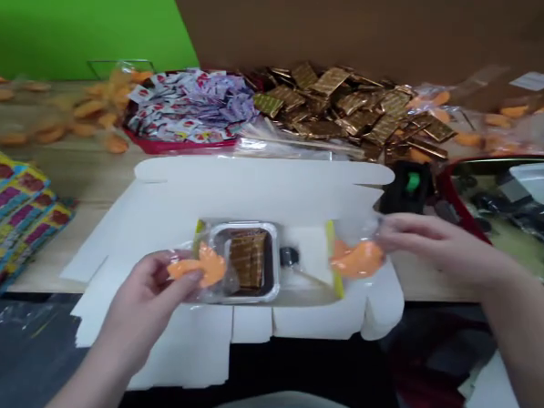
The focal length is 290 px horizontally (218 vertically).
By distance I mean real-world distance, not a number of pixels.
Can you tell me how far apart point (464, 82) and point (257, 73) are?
459mm

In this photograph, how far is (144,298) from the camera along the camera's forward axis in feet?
0.964

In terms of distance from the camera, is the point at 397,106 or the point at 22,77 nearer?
the point at 397,106

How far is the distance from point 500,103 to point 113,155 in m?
0.862

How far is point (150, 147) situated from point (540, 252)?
737mm

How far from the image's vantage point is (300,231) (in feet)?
1.471

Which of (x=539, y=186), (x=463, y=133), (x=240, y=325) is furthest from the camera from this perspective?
(x=463, y=133)

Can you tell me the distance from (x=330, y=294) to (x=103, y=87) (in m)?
0.747

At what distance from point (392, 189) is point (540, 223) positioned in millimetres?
265

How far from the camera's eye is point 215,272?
1.096 ft

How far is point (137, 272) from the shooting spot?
31.1cm

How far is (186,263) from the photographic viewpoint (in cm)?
32.4

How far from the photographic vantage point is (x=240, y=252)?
428mm

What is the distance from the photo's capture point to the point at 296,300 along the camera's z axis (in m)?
0.417

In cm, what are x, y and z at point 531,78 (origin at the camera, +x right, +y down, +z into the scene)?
(53.3, -33.6, 52.3)

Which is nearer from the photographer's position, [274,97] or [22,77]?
[274,97]

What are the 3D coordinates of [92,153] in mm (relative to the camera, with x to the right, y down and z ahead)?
(-356, -134, 565)

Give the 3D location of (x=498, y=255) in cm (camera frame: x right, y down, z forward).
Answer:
(19.8, 5.8, 26.2)

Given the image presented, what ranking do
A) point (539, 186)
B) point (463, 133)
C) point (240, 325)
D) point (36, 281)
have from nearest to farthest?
point (240, 325), point (36, 281), point (539, 186), point (463, 133)

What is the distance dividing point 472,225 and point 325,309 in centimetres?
27.3

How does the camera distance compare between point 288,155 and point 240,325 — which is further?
point 288,155

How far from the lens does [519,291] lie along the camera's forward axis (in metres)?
0.262

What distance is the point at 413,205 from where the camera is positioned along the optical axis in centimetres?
47.0
